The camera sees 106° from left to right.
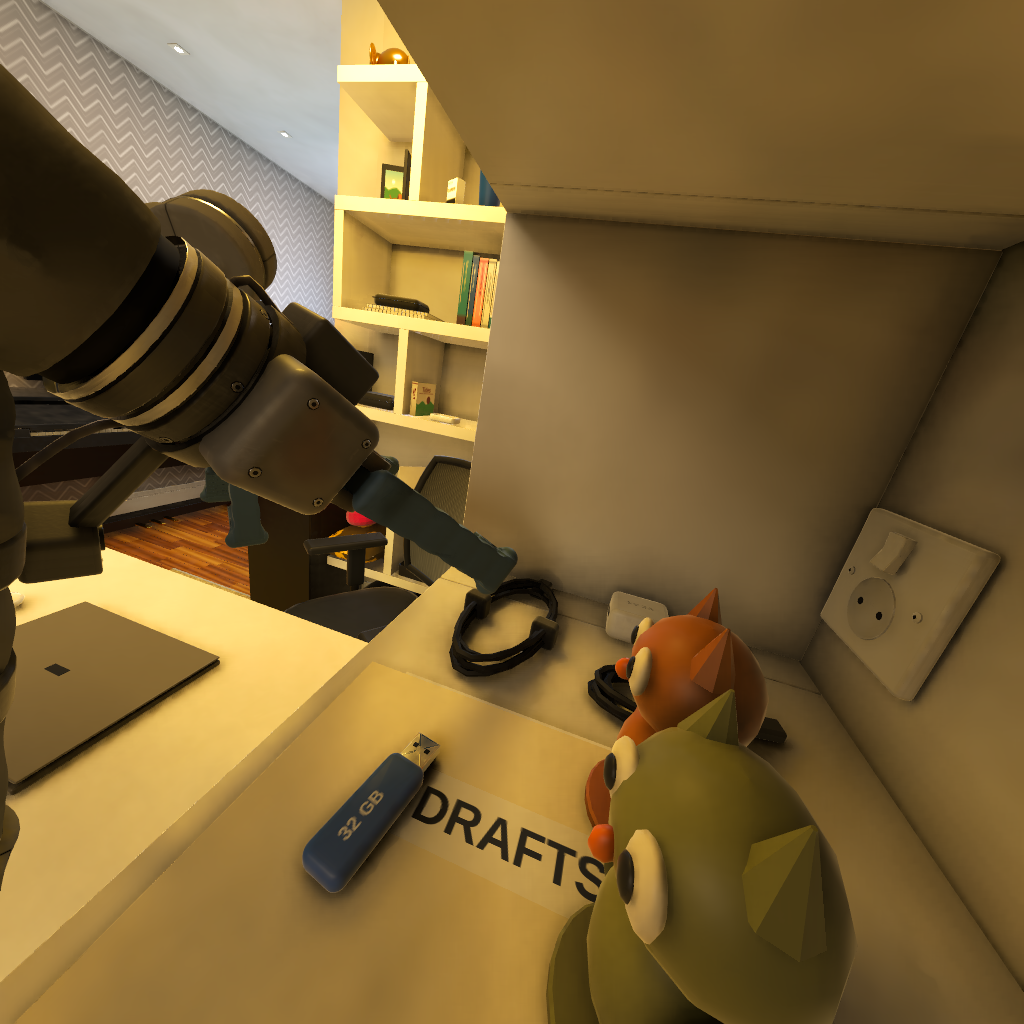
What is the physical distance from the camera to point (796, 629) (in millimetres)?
295

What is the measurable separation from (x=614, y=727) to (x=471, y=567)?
118mm

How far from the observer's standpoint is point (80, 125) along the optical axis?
1.915 m

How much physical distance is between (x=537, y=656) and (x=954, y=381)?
0.985ft

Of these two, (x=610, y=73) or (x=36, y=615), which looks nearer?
(x=610, y=73)

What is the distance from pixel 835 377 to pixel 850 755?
0.754 ft

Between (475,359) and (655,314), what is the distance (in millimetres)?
1372

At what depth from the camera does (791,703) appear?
0.252 metres

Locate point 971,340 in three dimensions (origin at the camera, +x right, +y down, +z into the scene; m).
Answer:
(0.265, -0.099, 0.220)

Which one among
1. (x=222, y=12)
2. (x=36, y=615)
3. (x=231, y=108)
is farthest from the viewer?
(x=231, y=108)

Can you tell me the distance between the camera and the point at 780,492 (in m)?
0.274

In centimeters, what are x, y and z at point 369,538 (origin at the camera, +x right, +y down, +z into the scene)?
(-47.8, 8.9, 128.0)

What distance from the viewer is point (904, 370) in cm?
23.8

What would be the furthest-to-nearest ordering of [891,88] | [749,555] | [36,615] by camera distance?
[36,615] > [749,555] > [891,88]

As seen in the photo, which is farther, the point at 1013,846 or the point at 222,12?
the point at 222,12

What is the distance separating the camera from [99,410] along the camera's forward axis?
11.6 centimetres

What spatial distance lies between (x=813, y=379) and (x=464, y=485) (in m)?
0.996

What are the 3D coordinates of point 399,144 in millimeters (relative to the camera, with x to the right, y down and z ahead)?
(-415, -1354, 1406)

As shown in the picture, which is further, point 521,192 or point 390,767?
point 521,192

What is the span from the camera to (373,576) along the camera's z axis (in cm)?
160.3

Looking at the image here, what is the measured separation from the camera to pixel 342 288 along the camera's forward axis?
1.320 meters

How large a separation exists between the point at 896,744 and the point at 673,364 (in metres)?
0.255

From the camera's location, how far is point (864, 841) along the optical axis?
0.172 metres
